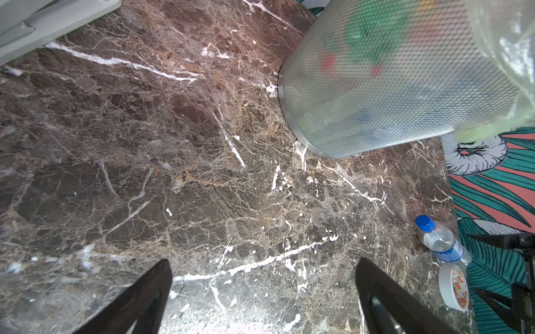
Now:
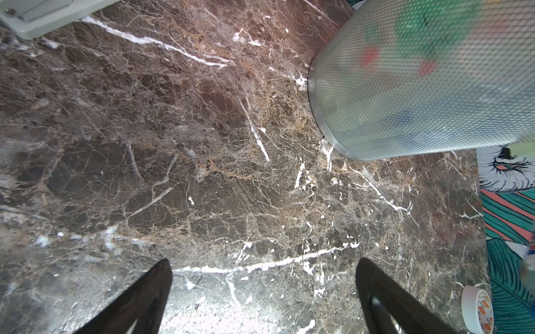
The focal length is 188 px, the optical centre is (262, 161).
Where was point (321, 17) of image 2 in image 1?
[287, 27]
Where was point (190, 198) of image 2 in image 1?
[167, 209]
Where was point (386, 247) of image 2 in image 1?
[364, 237]
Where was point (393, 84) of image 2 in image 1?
[349, 87]
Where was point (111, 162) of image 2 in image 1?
[84, 182]
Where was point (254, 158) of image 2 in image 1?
[230, 165]
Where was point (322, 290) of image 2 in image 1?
[305, 285]
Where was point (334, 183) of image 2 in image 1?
[310, 181]
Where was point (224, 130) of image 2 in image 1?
[198, 141]
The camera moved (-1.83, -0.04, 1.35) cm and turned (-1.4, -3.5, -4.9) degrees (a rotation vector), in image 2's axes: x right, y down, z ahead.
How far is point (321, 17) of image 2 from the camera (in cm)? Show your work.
In image 1: (287, 27)
Lens distortion: small, but non-square pixels can throw off triangulation
Depth ≈ 35.9 cm
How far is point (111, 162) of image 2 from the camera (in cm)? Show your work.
In image 1: (84, 182)
Lens distortion: small
With the camera's turn undone = (84, 182) rotated by (1.4, 3.5, 4.9) degrees = (104, 162)
Shift in x = 104 - 111 = -7 px, too small to triangulate
Depth ≈ 17.9 cm
